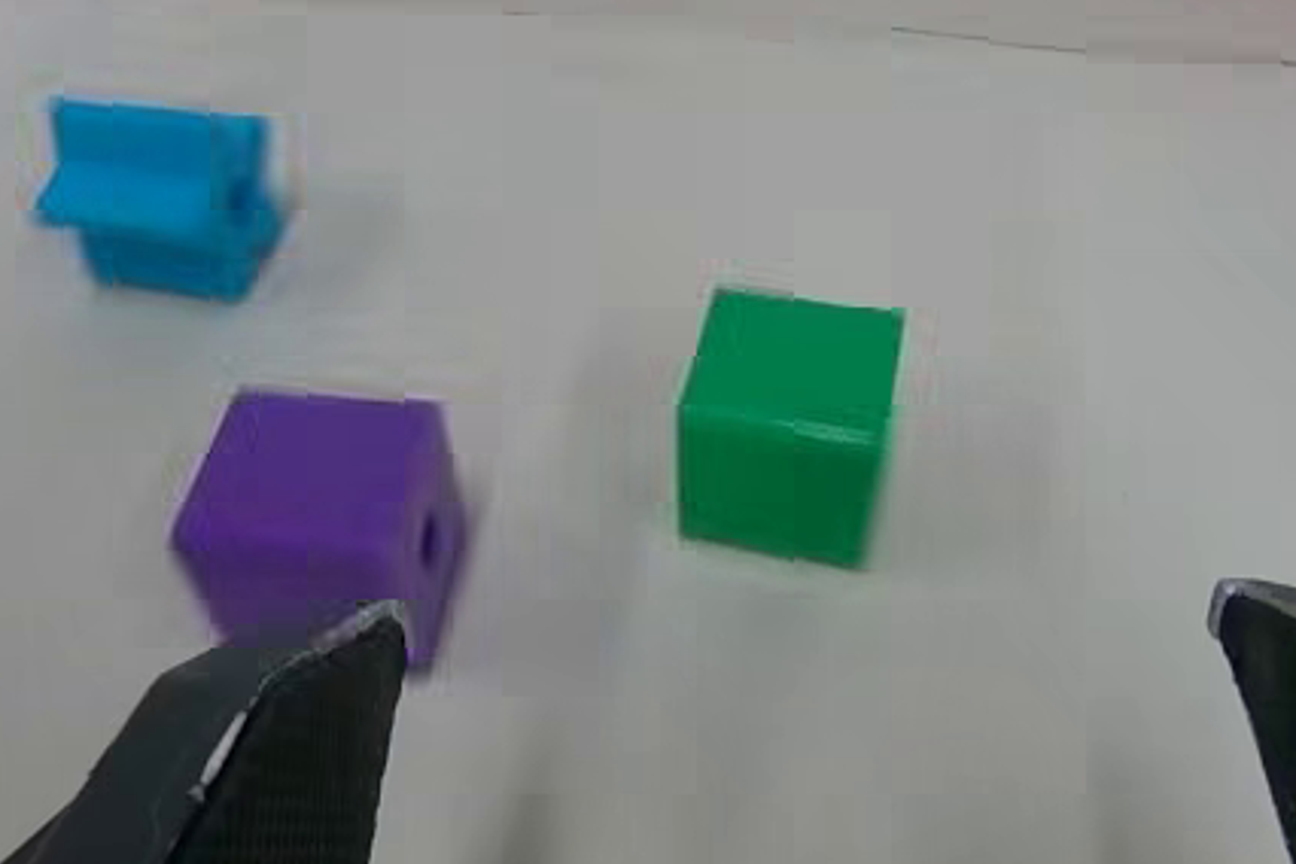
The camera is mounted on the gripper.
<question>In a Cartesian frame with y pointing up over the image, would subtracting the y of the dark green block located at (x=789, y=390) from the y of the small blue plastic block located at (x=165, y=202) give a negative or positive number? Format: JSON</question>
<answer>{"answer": "positive"}</answer>
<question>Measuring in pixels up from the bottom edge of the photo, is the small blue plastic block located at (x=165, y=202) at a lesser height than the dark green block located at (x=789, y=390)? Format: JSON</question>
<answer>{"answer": "no"}</answer>
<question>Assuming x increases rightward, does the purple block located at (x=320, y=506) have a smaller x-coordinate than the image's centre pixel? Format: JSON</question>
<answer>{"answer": "yes"}</answer>
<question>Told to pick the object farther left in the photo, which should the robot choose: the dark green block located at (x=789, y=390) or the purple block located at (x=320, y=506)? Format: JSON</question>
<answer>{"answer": "the purple block"}</answer>
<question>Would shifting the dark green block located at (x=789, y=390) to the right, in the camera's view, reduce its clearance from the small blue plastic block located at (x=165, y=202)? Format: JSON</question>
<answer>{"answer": "no"}</answer>
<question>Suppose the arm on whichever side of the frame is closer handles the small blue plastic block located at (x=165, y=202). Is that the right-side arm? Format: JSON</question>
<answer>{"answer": "no"}</answer>
